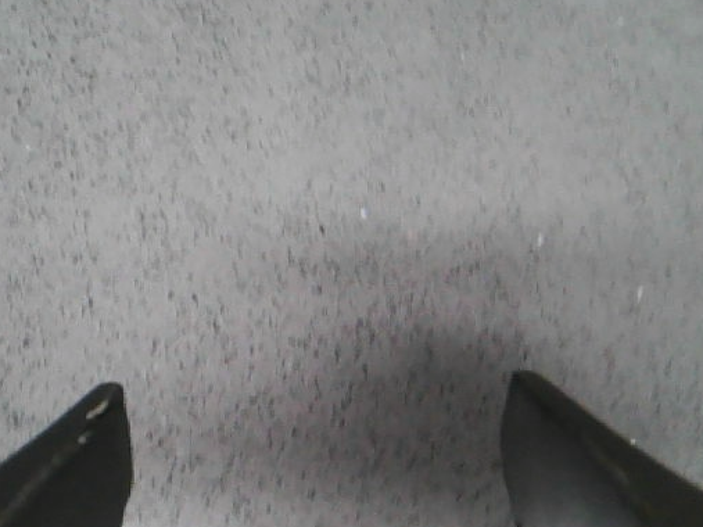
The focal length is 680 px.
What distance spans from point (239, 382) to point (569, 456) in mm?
188

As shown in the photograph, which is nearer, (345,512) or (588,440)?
(588,440)

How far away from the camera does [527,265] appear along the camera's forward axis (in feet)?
0.973

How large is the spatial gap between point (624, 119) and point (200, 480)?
244 mm

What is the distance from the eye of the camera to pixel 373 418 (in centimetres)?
26.9

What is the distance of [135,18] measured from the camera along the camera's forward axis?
0.297 meters

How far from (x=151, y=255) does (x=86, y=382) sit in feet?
0.177

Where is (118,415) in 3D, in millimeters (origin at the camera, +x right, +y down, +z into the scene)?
(-35, 23, 102)

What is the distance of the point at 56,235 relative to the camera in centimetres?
26.7

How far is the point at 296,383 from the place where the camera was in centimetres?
26.8

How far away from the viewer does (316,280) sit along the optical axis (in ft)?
0.918

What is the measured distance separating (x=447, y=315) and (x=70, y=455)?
0.695 ft

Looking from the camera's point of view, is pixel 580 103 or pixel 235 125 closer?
pixel 235 125

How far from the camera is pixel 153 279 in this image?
26.9cm

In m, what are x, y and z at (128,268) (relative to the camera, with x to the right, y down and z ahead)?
(-0.089, 0.002, 0.269)

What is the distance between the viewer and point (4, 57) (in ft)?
0.928

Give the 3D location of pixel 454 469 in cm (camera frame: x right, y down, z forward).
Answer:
(3.9, 7.9, 26.9)

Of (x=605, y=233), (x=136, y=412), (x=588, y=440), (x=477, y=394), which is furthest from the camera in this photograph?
(x=605, y=233)

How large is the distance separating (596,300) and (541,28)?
13.2 cm

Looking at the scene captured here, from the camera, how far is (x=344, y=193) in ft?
0.958

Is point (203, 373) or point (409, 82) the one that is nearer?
point (203, 373)

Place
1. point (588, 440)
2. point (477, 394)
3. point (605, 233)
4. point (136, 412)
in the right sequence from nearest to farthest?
1. point (588, 440)
2. point (136, 412)
3. point (477, 394)
4. point (605, 233)

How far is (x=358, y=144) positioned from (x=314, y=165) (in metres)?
0.022
